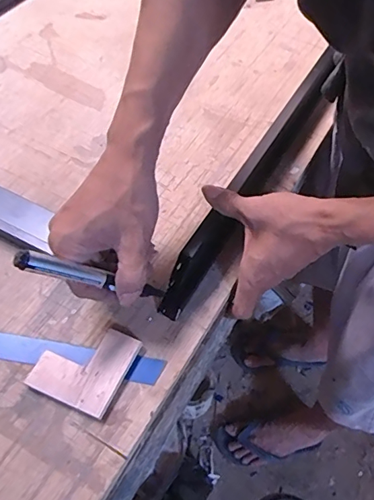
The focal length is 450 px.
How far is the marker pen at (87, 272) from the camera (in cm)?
37.7
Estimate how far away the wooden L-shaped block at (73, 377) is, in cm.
39.5
